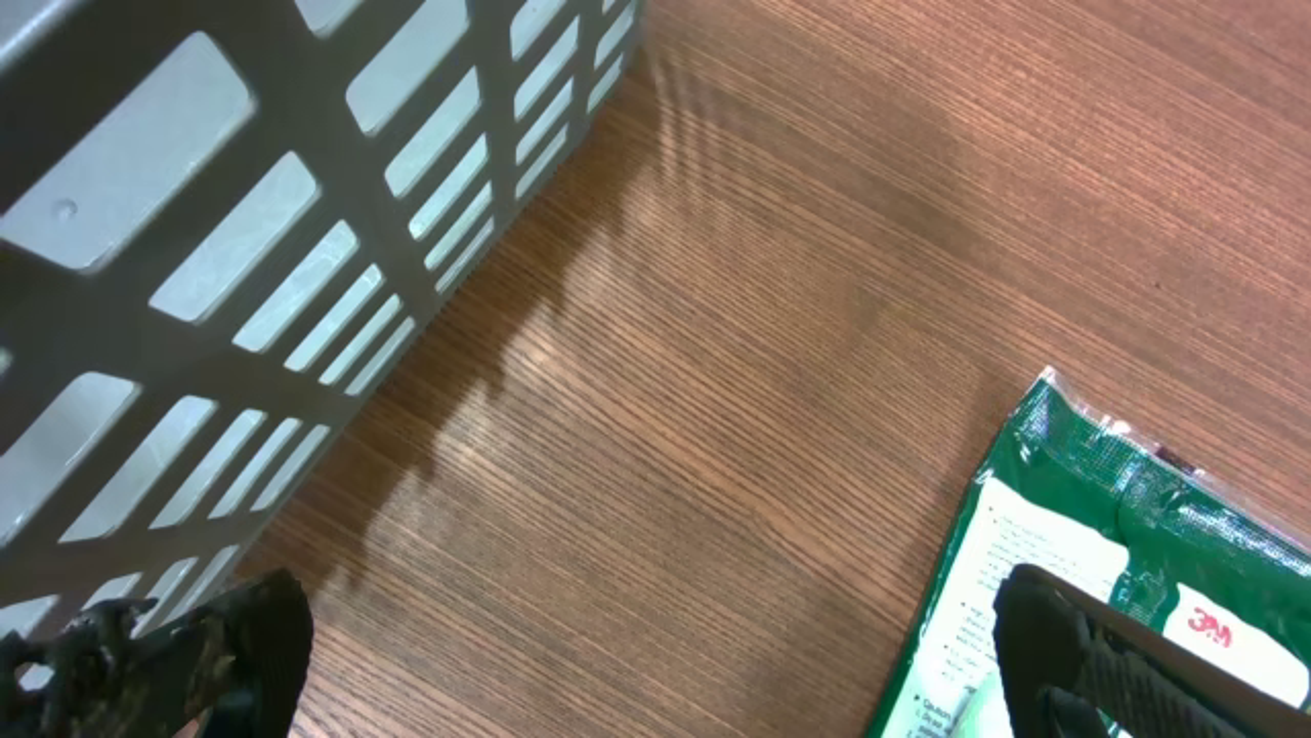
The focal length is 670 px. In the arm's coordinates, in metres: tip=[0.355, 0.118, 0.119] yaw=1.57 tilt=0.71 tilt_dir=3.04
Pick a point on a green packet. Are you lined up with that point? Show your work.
Green packet: at (1090, 505)
Going straight down, the gripper lands at: (622, 568)
Gap right in the picture ≈ 0.164 m
Gap up in the picture ≈ 0.022 m
Picture right, in the arm's axes = (cos(yaw), sin(yaw)) = (cos(1.57), sin(1.57)) = (0.001, 1.000)
Picture up, in the arm's axes = (-sin(yaw), cos(yaw)) = (-1.000, 0.001)
Move = gap right · picture right + gap up · picture up = 0.164 · (0.001, 1.000) + 0.022 · (-1.000, 0.001) = (-0.022, 0.164) m
Goal = tip + move = (0.355, 0.118) + (-0.022, 0.164) = (0.333, 0.282) m
Distance to move = √((-0.022)² + 0.164²) = 0.165 m
Lined up (within 0.02 m)? 0.165 ≥ 0.02, so no
